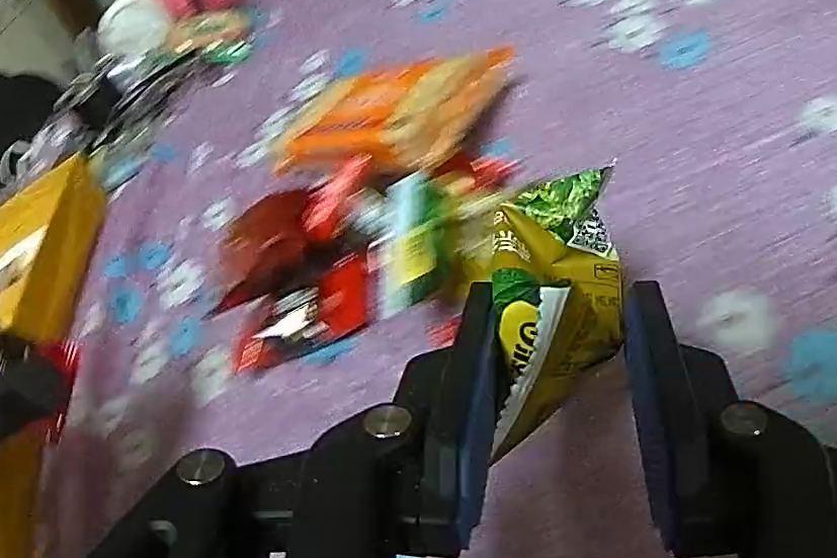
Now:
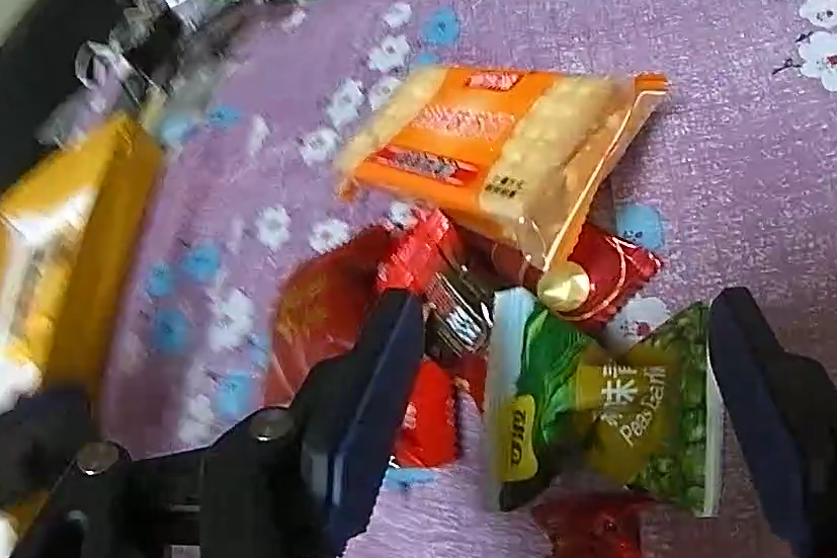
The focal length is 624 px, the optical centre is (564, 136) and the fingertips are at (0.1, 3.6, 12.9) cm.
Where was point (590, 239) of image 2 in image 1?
[458, 160]
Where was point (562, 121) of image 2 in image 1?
[438, 83]
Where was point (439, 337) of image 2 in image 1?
[350, 239]
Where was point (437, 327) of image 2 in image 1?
[349, 232]
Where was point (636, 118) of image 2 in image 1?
[491, 83]
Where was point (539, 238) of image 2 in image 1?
[419, 149]
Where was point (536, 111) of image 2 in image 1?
[420, 82]
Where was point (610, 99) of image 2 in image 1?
[473, 68]
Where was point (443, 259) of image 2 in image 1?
[355, 185]
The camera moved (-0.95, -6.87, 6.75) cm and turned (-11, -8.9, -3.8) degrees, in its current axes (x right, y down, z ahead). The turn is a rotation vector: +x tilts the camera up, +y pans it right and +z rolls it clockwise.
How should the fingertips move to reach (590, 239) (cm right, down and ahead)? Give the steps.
In image 1: (458, 160)
Lens distortion: small
With the camera's turn undone = (458, 160) rotated by (11, 8.9, 3.8) degrees = (558, 36)
Shift in y = 36 - 239 = -203 px
Pixels from centre = 36 - 136 = -100 px
Depth = (focal length × move down - pixels from centre × move ahead) / shift = (624 × (-6.87) - (-100) × 6.75) / (-203) = (-4286.88 - (-675)) / (-203) = -3611.88 / (-203) = 17.8 cm
Right of the camera = (x - centre x) × depth / focal length = (590 - 564) × 17.8 / 624 = 0.7 cm
Down from the camera = (y - centre y) × depth / focal length = (239 - 136) × 17.8 / 624 = 2.9 cm
Offset = (right, down, depth) - fingertips = (0.7, 2.9, 17.8) - (0.1, 3.6, 12.9) = (0.6, -0.7, 4.9) cm
Between the fingers? no
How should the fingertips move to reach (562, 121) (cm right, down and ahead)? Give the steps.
In image 1: (438, 83)
Lens distortion: small
With the camera's turn undone = (438, 83) rotated by (11, 8.9, 3.8) degrees = (542, -44)
Shift in y = -44 - 121 = -165 px
Pixels from centre = -44 - 136 = -180 px
Depth = (focal length × move down - pixels from centre × move ahead) / shift = (624 × (-6.87) - (-180) × 6.75) / (-165) = (-4286.88 - (-1215)) / (-165) = -3071.88 / (-165) = 18.6 cm
Right of the camera = (x - centre x) × depth / focal length = (562 - 564) × 18.6 / 624 = -0.1 cm
Down from the camera = (y - centre y) × depth / focal length = (121 - 136) × 18.6 / 624 = -0.4 cm
Offset = (right, down, depth) - fingertips = (-0.1, -0.4, 18.6) - (0.1, 3.6, 12.9) = (-0.2, -4.0, 5.7) cm
Between the fingers? no
